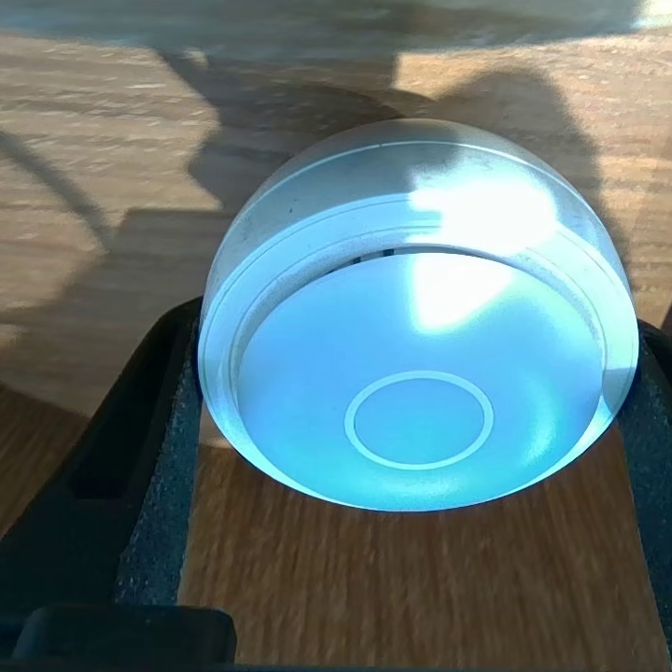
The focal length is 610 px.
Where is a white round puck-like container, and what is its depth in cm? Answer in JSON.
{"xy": [420, 334], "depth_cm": 10.1}
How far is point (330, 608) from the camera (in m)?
0.178
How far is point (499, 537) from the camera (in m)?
0.186
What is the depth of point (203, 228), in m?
0.173
